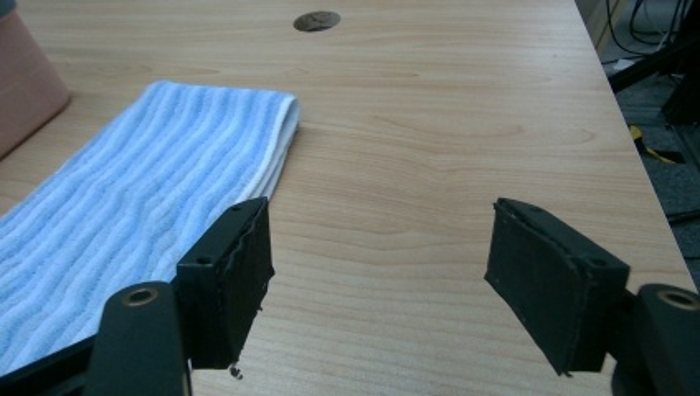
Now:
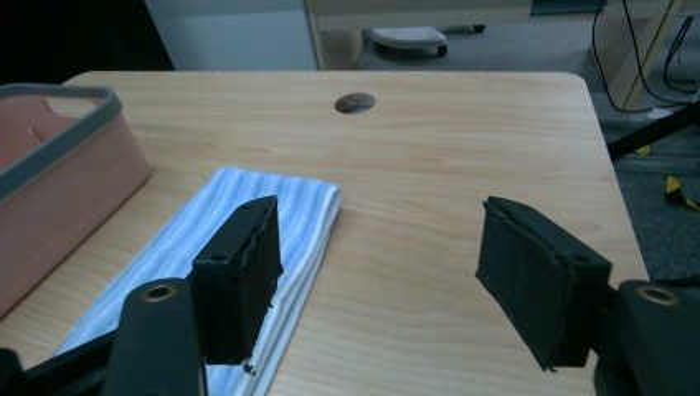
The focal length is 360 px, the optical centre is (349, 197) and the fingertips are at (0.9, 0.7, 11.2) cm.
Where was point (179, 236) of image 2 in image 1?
[99, 161]
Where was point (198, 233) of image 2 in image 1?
[124, 156]
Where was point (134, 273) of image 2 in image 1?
[37, 202]
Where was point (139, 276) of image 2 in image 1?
[43, 205]
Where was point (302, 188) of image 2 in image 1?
[253, 101]
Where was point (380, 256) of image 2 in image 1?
[348, 174]
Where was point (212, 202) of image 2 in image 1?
[142, 121]
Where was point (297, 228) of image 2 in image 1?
[247, 146]
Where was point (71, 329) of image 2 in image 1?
out of view
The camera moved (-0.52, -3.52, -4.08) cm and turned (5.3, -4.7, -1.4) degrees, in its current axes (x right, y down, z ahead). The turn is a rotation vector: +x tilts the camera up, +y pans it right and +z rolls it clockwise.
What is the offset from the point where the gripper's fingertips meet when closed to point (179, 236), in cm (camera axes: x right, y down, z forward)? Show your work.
Match in image 1: (99, 161)
Lens distortion: small
Without the rotation = (99, 161) rotated by (-5.3, 4.7, 1.4) degrees = (142, 190)
Parallax in y = 190 - 236 = -46 px
Pixels from centre = 190 - 197 = -7 px
Depth = (focal length * move down - pixels from centre * move ahead) / parallax = (360 * (-3.52) - (-7) * (-4.08)) / (-46) = (-1267.2 - 28.56) / (-46) = -1295.76 / (-46) = 28.2 cm
Right of the camera = (x - centre x) * depth / focal length = (179 - 349) * 28.2 / 360 = -13.3 cm
Down from the camera = (y - centre y) * depth / focal length = (236 - 197) * 28.2 / 360 = 3.1 cm
Offset = (right, down, depth) - fingertips = (-13.3, 3.1, 28.2) - (0.9, 0.7, 11.2) = (-14.2, 2.4, 17.0) cm
Between the fingers? no
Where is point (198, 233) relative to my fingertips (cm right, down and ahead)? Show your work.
Match in image 1: (124, 156)
Lens distortion: small
Without the rotation = (124, 156) rotated by (-5.3, 4.7, 1.4) degrees = (165, 186)
Parallax in y = 186 - 233 = -47 px
Pixels from centre = 186 - 197 = -11 px
Depth = (focal length * move down - pixels from centre * move ahead) / parallax = (360 * (-3.52) - (-11) * (-4.08)) / (-47) = (-1267.2 - 44.88) / (-47) = -1312.08 / (-47) = 27.9 cm
Right of the camera = (x - centre x) * depth / focal length = (198 - 349) * 27.9 / 360 = -11.7 cm
Down from the camera = (y - centre y) * depth / focal length = (233 - 197) * 27.9 / 360 = 2.8 cm
Offset = (right, down, depth) - fingertips = (-11.7, 2.8, 27.9) - (0.9, 0.7, 11.2) = (-12.6, 2.1, 16.7) cm
Between the fingers? no
